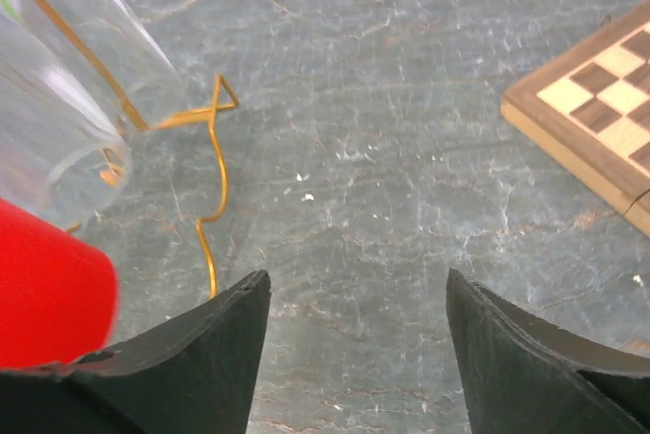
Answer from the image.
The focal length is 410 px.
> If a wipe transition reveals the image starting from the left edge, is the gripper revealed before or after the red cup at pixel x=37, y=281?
after
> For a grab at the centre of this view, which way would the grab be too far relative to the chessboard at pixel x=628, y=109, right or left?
left
